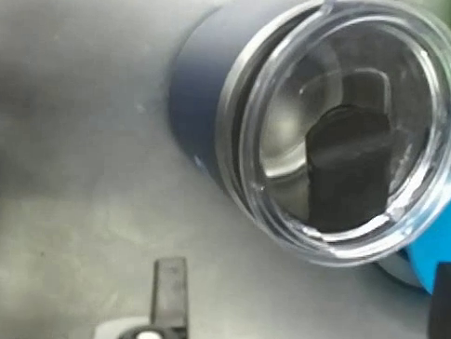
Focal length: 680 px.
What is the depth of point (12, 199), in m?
0.316
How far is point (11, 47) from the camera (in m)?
0.296
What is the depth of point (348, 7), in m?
0.213
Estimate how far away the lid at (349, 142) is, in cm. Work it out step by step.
Actual size ≈ 8.9 cm
Edge pixels: (290, 246), (424, 11)
Size in pixels = √((424 − 290)² + (246 − 11)²) = 271 px
Distance = focal length × actual size ÷ size in pixels = 680 × 8.9 ÷ 271 = 22.3 cm
